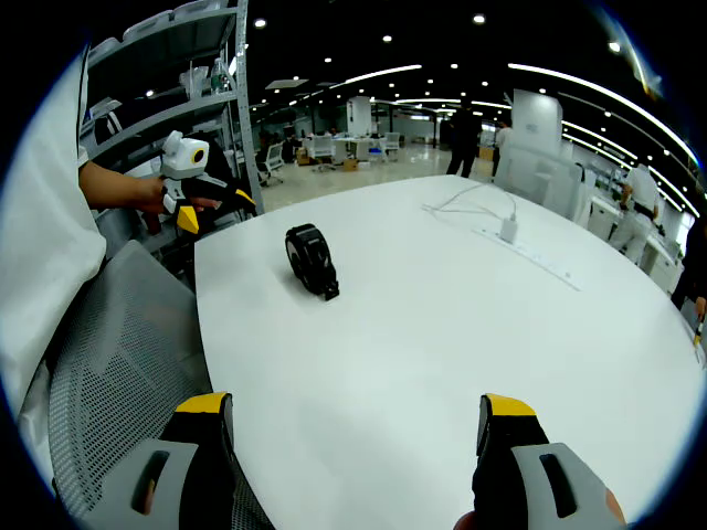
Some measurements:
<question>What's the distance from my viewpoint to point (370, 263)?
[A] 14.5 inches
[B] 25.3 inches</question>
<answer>A</answer>
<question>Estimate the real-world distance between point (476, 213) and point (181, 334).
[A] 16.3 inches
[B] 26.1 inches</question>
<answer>B</answer>
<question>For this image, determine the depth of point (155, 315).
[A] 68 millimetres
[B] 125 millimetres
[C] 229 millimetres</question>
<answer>C</answer>
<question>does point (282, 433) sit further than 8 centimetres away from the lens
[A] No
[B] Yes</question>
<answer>B</answer>
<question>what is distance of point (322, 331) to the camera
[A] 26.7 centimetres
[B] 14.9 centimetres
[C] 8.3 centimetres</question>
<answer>A</answer>
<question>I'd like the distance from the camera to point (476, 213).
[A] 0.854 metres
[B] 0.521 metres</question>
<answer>B</answer>
